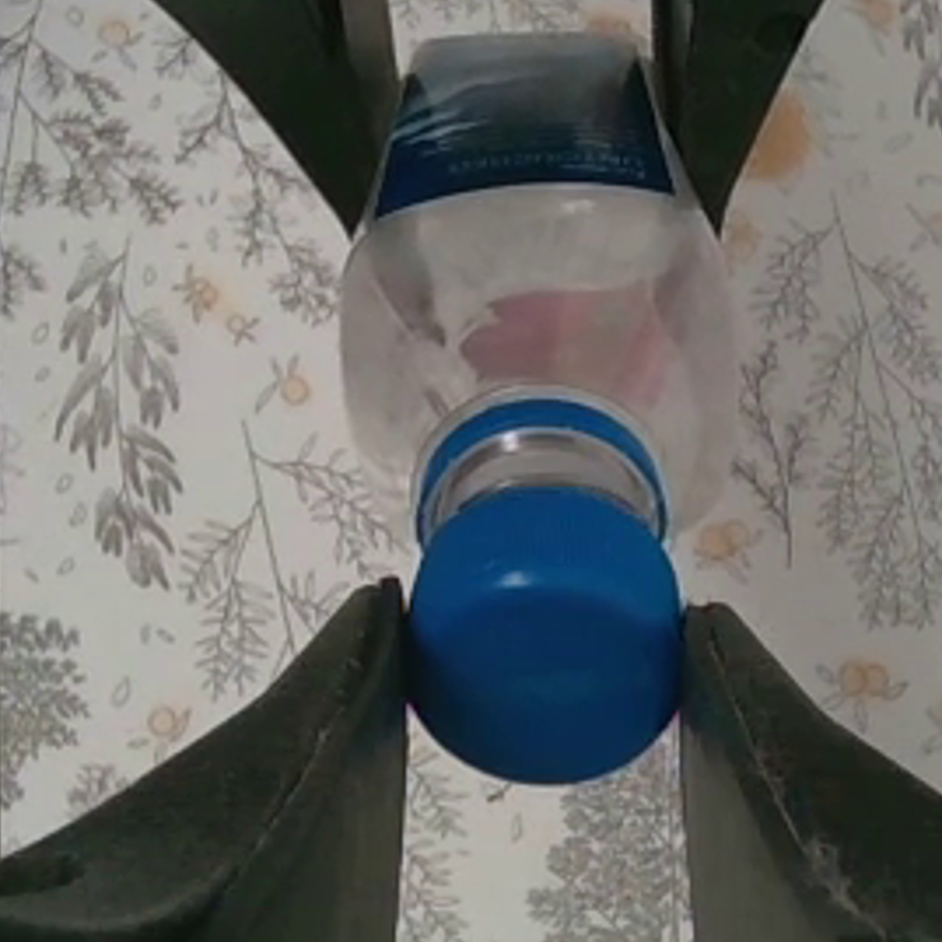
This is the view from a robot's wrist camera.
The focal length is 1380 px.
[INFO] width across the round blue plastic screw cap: 27 millimetres
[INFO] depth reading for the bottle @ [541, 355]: 171 millimetres
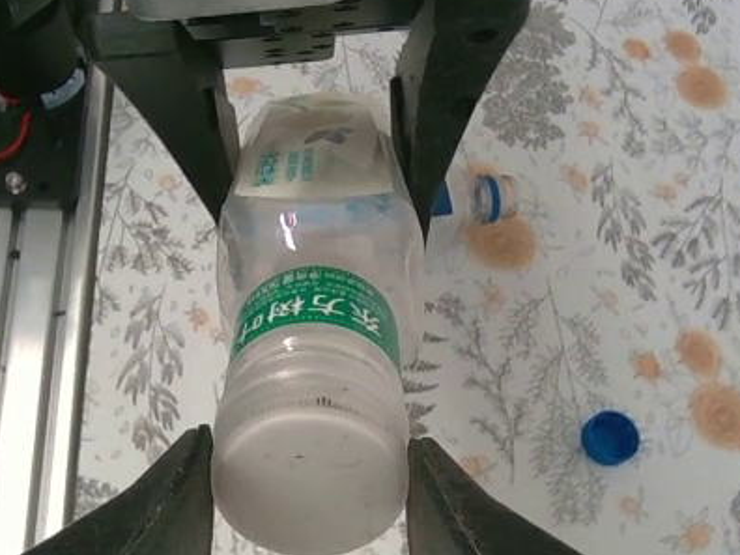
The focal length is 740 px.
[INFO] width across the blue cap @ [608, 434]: 33 millimetres
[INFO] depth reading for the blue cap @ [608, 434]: 427 millimetres
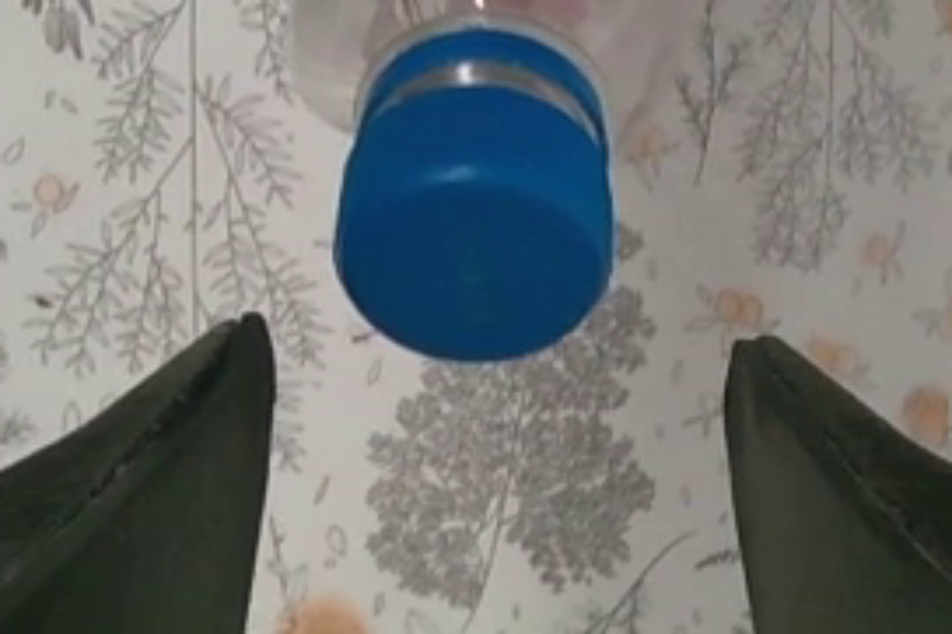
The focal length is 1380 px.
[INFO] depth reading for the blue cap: 142 millimetres
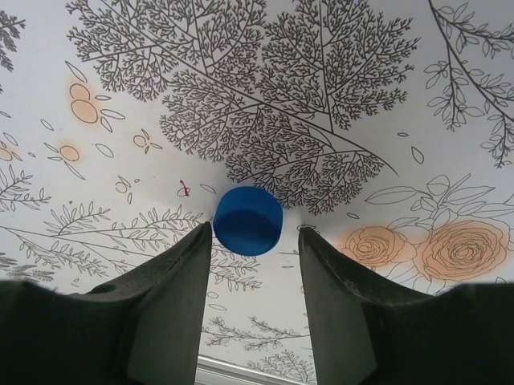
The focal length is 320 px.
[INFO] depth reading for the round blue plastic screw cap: 133 millimetres
